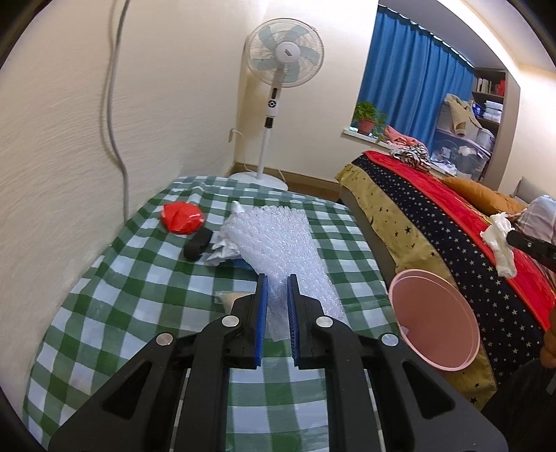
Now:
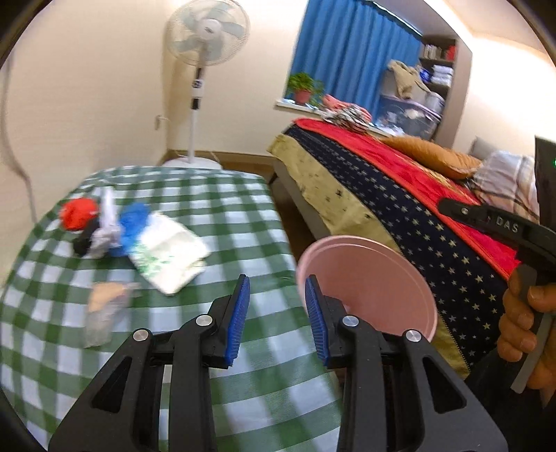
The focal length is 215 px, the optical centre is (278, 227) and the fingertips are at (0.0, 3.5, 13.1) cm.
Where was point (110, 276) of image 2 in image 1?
[233, 286]
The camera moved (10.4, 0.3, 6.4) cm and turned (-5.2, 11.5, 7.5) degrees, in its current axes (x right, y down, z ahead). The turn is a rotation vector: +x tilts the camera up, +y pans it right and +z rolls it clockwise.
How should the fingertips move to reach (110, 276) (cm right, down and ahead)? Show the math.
Same point in image 1: (233, 286)
Lens distortion: too large to triangulate
Estimated depth: about 20.2 cm
Right of the camera: about -21.0 cm
Down from the camera: about 6.2 cm
From the fingertips = (right, down, depth) - fingertips = (-21.0, 6.2, 20.2) - (0.0, 3.5, 13.1) = (-21.0, 2.7, 7.1) cm
Would the fingertips close on that exact spot? no
